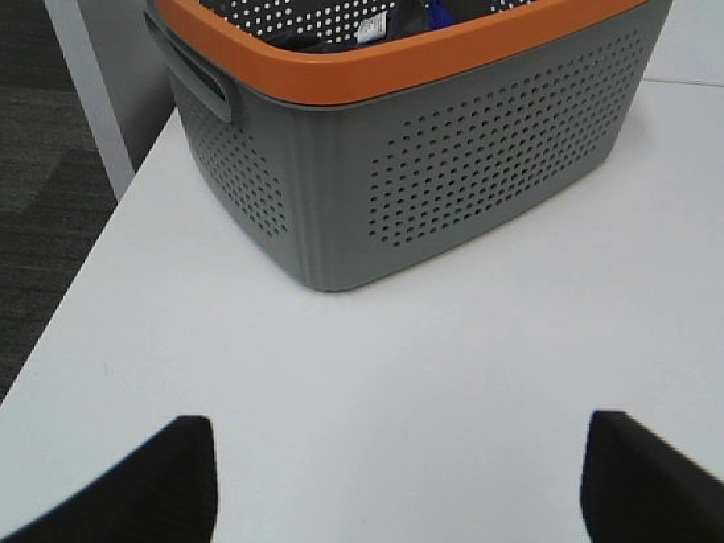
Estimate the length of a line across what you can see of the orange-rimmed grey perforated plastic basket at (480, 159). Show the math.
Actual span ≈ 35.5 cm
Opposite edges: (189, 145), (612, 145)
Span in pixels = 612 - 189 = 423 px
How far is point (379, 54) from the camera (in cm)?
33.1
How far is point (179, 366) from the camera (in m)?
0.433
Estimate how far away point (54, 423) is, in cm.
40.2
